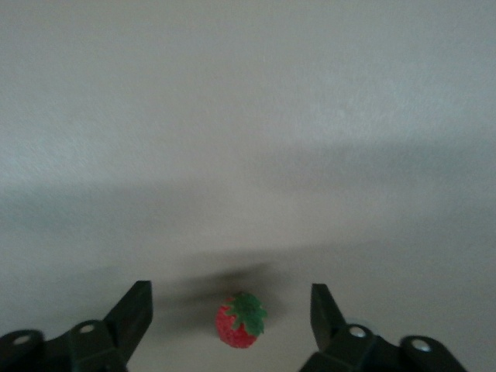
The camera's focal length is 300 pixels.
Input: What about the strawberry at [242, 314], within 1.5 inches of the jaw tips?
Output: yes
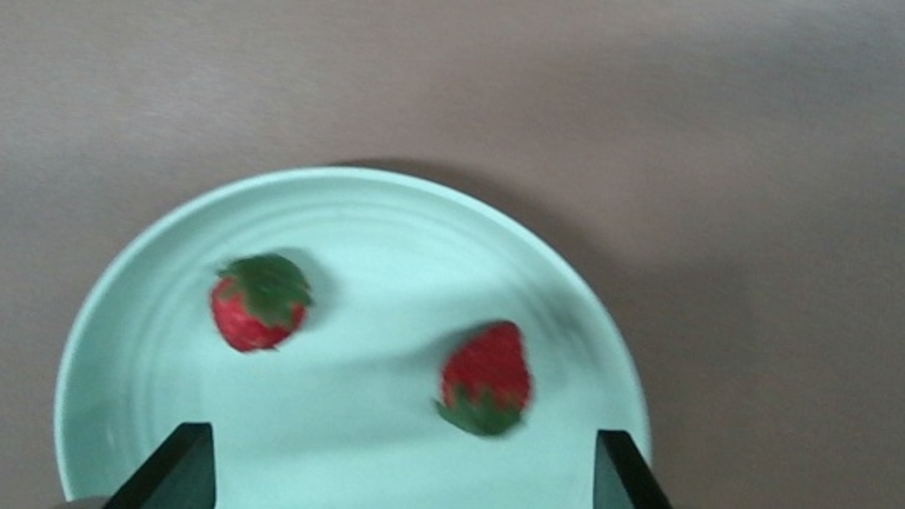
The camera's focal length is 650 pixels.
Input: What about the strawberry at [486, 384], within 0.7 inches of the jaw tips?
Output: no
